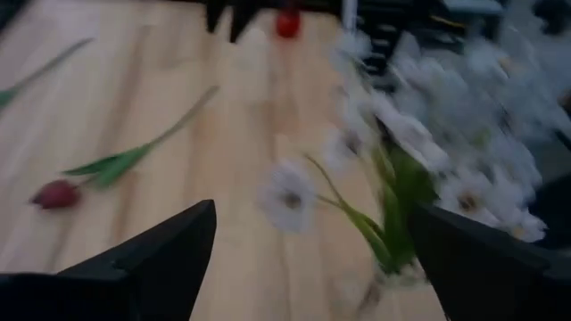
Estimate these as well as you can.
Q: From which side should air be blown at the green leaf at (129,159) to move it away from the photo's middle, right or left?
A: Right
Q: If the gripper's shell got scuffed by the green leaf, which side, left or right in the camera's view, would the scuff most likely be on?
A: Left
